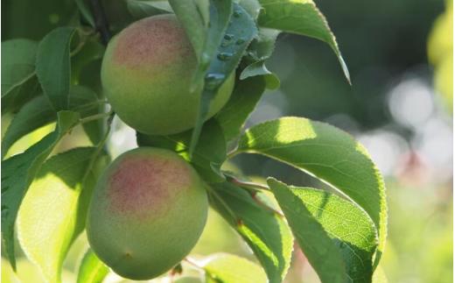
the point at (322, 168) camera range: 43.5 centimeters.
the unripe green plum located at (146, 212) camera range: 40.3 centimeters.
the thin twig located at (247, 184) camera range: 43.8 centimeters.
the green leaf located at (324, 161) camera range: 43.3 centimeters.
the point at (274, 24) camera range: 42.8 centimeters.
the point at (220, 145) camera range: 41.2 centimeters.
